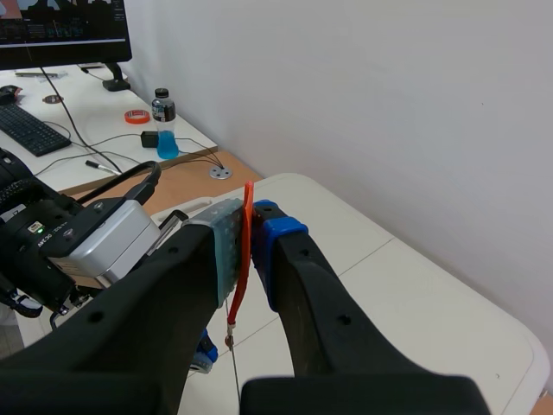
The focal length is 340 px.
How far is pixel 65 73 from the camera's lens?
159.6cm

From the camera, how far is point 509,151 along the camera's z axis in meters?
0.545

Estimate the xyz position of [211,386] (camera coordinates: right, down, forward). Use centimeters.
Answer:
(-8.0, 20.5, 38.1)

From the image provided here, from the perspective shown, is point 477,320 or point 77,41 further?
point 77,41

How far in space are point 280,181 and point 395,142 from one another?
249 mm

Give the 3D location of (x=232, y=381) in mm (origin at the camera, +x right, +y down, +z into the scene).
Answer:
(-57, 203, 387)

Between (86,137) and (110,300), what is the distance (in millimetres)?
1288

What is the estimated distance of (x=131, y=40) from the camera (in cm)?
146.6

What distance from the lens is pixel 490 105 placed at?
0.542 m

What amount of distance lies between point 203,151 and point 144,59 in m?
0.606

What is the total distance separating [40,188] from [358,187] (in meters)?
0.685

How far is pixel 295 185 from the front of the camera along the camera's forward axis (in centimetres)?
70.4

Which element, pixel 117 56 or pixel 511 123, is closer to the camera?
pixel 511 123

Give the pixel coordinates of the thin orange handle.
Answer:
[247, 251]

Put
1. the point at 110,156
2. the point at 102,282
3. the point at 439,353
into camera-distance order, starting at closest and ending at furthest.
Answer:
the point at 102,282 < the point at 439,353 < the point at 110,156

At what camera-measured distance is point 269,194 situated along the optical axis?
67.1cm

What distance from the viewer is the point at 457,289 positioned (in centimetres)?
53.2

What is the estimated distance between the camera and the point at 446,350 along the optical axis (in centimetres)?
44.7
